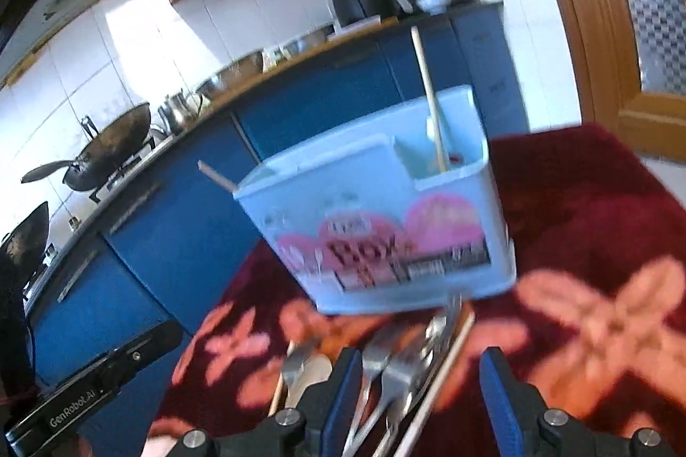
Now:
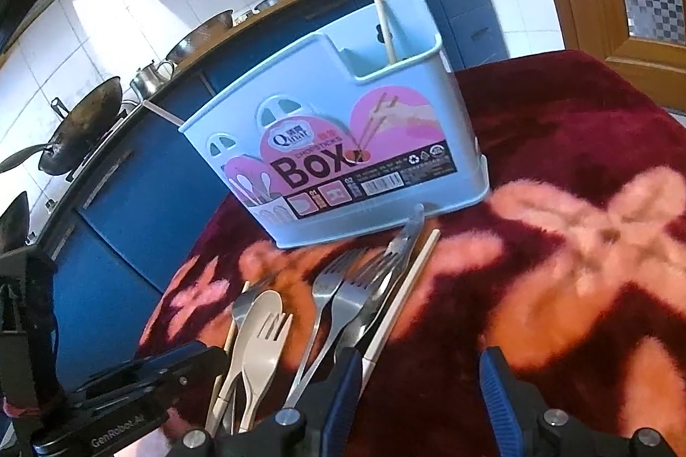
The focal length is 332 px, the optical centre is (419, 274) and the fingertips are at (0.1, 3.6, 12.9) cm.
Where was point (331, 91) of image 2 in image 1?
[390, 191]
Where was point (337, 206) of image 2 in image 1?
[382, 284]
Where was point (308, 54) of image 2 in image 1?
[373, 158]
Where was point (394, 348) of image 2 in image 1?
[437, 418]
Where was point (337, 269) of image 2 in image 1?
[384, 344]
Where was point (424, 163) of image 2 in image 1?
[464, 256]
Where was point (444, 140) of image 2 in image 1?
[483, 239]
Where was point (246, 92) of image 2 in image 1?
[309, 181]
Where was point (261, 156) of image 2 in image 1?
[318, 237]
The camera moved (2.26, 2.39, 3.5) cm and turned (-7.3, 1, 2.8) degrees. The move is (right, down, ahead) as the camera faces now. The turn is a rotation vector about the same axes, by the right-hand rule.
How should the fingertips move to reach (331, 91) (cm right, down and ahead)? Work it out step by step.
In image 1: (390, 191)
Lens distortion: too large to triangulate
Depth ≈ 14.9 cm
Right of the camera ≈ -4.6 cm
Down from the camera ≈ -9.5 cm
From the fingertips = (right, down, depth) - fingertips = (-4.6, -9.5, 14.9) - (0.1, 3.6, 12.9) = (-4.7, -13.1, 2.0) cm
Would the fingertips close on that exact spot? no
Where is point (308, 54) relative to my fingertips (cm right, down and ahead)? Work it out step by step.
In image 1: (373, 158)
Lens distortion: too large to triangulate
Depth ≈ 13.2 cm
Right of the camera ≈ -5.6 cm
Down from the camera ≈ -11.0 cm
From the fingertips = (right, down, depth) - fingertips = (-5.6, -11.0, 13.2) - (0.1, 3.6, 12.9) = (-5.7, -14.6, 0.3) cm
Would the fingertips close on that exact spot? no
